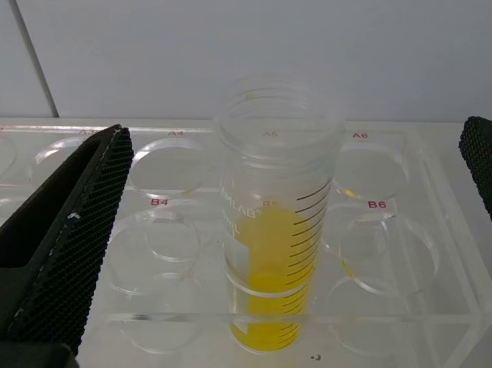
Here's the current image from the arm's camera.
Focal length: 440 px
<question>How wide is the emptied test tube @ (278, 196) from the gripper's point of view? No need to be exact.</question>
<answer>Approx. 0.03 m</answer>
